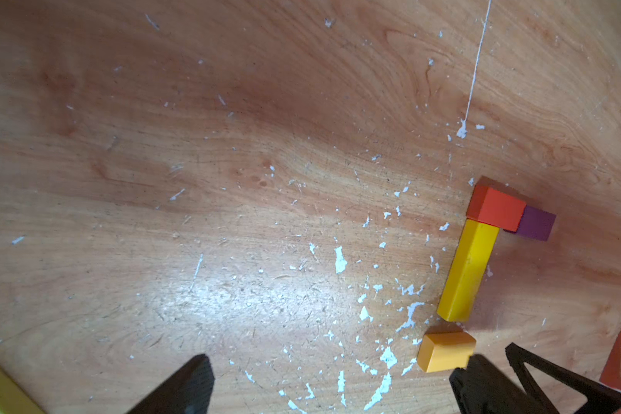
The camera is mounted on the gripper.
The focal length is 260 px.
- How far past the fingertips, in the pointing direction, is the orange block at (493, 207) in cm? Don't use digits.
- fifteen centimetres
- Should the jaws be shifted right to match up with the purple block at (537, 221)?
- yes
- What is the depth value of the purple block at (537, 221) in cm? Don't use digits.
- twenty-six centimetres
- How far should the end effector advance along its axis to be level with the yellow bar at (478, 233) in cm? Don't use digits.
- fourteen centimetres
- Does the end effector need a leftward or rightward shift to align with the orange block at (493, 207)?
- right
